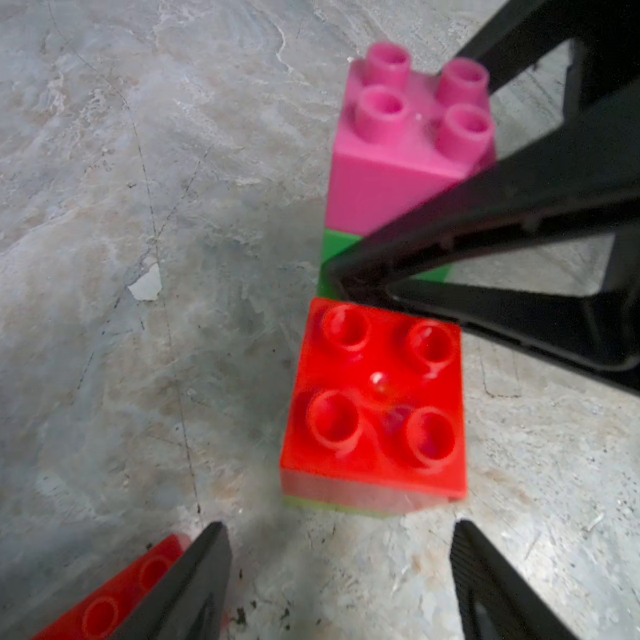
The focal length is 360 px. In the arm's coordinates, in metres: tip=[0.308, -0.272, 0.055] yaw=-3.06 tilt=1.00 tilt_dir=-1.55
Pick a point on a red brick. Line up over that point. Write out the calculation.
Red brick: at (375, 398)
Going straight down, the gripper lands at: (328, 535)
Offset right in the picture ~ 0.005 m
Offset up in the picture ~ 0.024 m
Picture right, in the arm's axes = (cos(yaw), sin(yaw)) = (cos(-3.06), sin(-3.06)) = (-0.997, -0.082)
Picture up, in the arm's axes = (-sin(yaw), cos(yaw)) = (0.082, -0.997)
Move = offset right * picture right + offset up * picture up = 0.005 * (-0.997, -0.082) + 0.024 * (0.082, -0.997) = (-0.003, -0.024) m
Target = tip + move = (0.308, -0.272) + (-0.003, -0.024) = (0.305, -0.296) m
Distance to move = sqrt((-0.003)**2 + (-0.024)**2) = 0.024 m
Lined up to begin with (within 0.02 m)? 0.024 >= 0.02, so no
